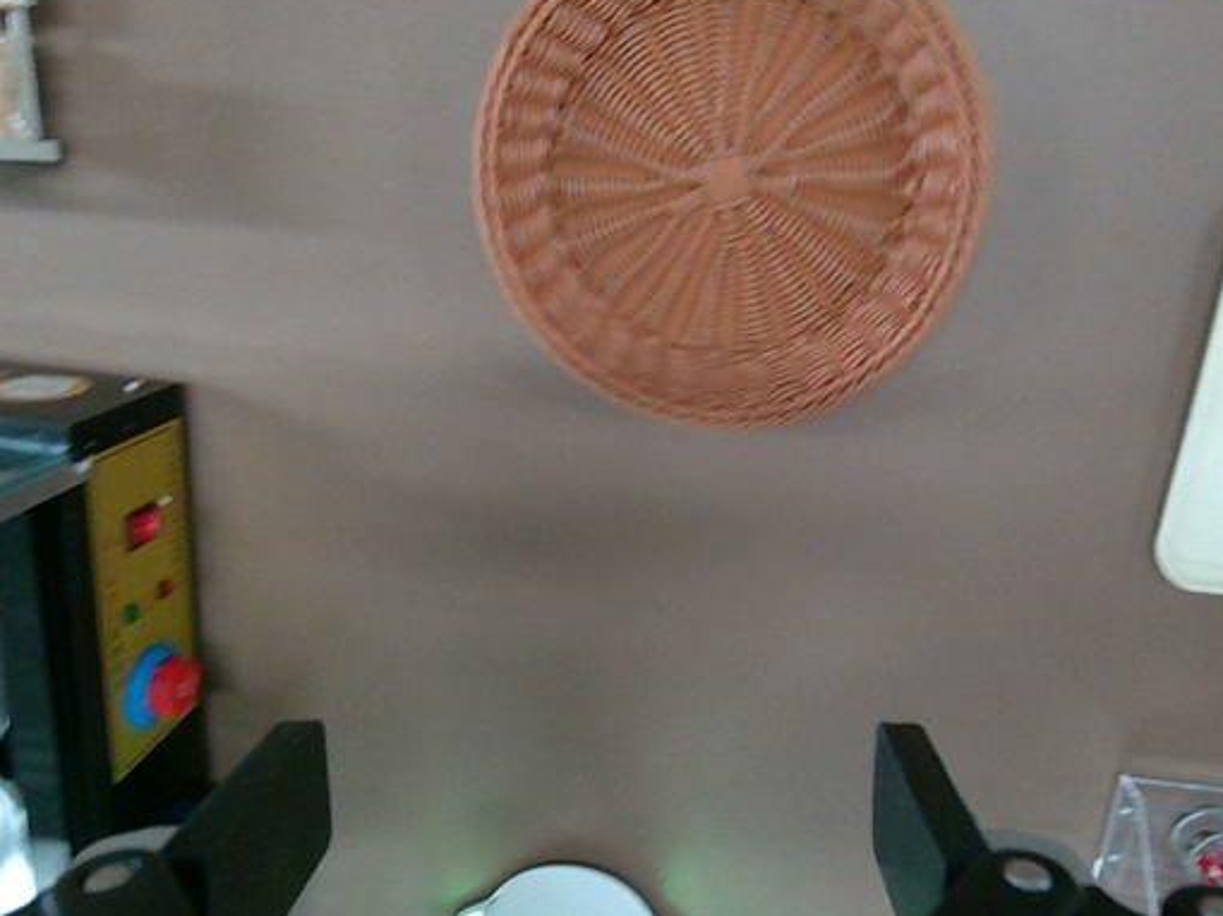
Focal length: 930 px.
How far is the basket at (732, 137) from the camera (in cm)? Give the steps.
True span ≈ 29.1 cm
Edges: (476, 161), (989, 161)
Span in the image = 989 − 476 = 513 px
Distance = focal length × true span / span in the image = 930 × 29.1 / 513 = 52.8 cm
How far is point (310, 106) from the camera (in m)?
0.590
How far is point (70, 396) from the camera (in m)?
0.590
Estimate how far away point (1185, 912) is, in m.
0.097
